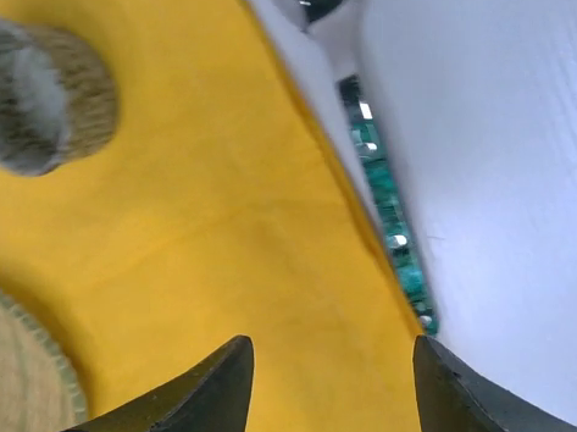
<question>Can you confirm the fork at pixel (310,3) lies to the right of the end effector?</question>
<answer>no</answer>
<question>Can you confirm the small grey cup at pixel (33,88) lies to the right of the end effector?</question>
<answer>no</answer>
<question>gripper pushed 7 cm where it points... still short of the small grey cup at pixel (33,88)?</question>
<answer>yes</answer>
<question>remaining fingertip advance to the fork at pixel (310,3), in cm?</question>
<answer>about 13.9 cm</answer>
